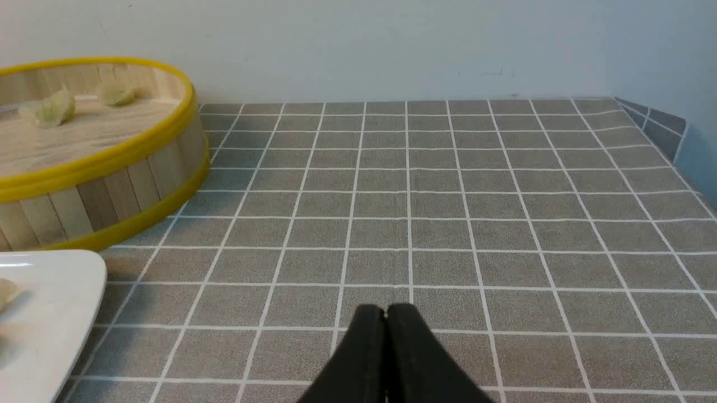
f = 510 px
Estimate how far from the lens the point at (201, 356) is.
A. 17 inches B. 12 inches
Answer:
B
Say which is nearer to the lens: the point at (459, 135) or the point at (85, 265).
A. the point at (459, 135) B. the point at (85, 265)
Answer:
B
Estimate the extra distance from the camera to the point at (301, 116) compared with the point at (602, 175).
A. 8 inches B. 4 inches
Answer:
B
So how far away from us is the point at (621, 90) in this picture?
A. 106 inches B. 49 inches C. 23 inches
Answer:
C
